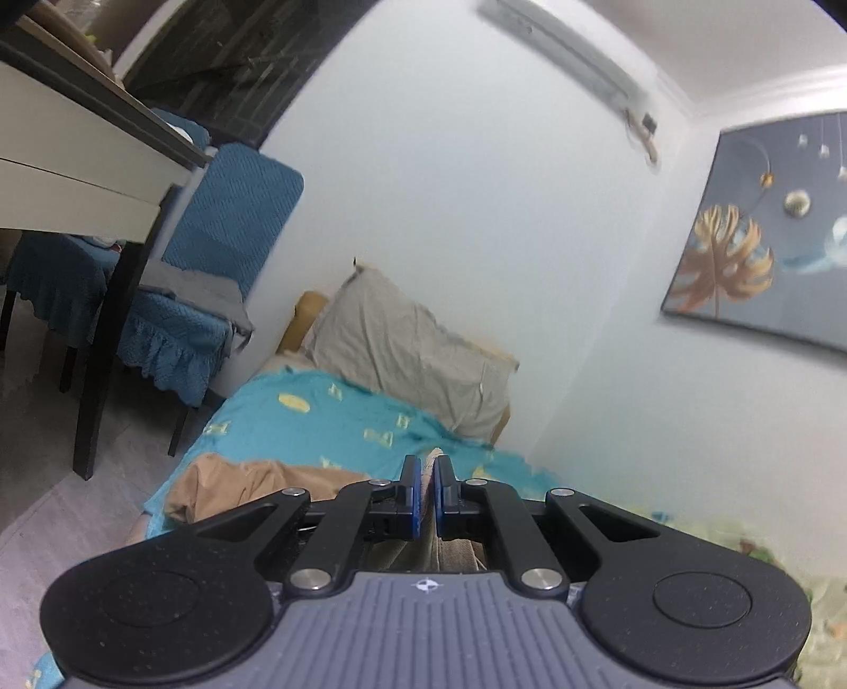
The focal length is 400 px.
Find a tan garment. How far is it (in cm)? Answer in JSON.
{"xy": [213, 484], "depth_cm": 34.0}
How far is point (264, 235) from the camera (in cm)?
124.1
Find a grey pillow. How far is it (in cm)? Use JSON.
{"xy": [371, 336], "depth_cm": 117.9}
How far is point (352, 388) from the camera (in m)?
1.091
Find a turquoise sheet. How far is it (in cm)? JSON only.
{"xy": [292, 417], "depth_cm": 72.9}
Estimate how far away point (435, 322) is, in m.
1.344
